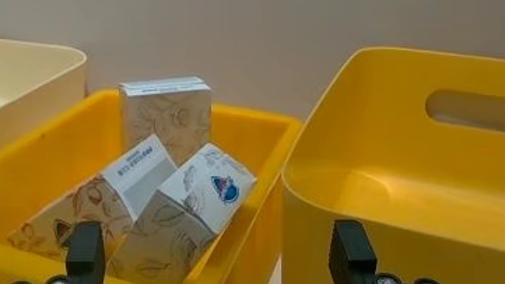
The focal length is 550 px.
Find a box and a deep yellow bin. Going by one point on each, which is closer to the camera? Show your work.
Box: pixel (193, 204), depth: about 24.9 cm
Deep yellow bin: pixel (483, 169), depth: about 45.1 cm
Comparison: 24.9 < 45.1
Closer: box
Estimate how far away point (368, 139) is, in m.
0.478
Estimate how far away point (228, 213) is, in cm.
25.8
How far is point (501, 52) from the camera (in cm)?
42.7
